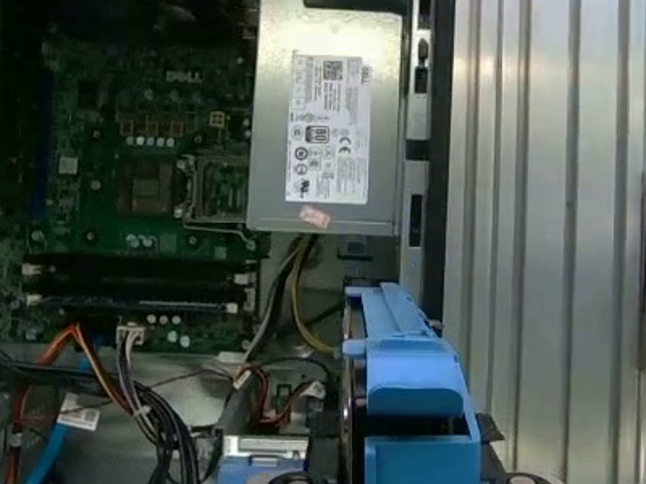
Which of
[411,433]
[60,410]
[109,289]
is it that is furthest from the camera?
[109,289]

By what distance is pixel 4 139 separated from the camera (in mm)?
417

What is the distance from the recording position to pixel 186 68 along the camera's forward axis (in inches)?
18.66

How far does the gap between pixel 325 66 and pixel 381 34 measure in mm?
34

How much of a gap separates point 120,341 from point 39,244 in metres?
0.098

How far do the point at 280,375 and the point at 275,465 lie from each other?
0.503 ft

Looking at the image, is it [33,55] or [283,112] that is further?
[33,55]

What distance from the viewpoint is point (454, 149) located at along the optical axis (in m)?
0.490

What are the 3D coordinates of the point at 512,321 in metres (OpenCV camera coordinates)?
(0.147, 0.062, 0.495)

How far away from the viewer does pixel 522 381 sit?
0.496m

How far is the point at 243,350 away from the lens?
1.590 ft

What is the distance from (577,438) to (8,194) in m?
0.450

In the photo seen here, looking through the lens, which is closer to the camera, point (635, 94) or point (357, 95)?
point (357, 95)

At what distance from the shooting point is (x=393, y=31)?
0.329 metres

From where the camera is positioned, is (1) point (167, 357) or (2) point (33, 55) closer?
(2) point (33, 55)

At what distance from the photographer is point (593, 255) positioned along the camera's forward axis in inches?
19.33

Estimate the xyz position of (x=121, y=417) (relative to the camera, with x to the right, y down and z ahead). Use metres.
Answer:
(-0.152, 0.132, 0.501)

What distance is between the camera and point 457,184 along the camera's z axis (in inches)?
19.35

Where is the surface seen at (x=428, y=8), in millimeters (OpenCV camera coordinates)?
(54, -120, 320)

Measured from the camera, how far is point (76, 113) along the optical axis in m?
0.477

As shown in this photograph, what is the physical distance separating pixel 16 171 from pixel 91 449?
0.706ft

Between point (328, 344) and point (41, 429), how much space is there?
201 mm

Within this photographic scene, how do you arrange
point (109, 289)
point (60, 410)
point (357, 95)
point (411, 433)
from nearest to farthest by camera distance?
point (411, 433) < point (357, 95) < point (60, 410) < point (109, 289)
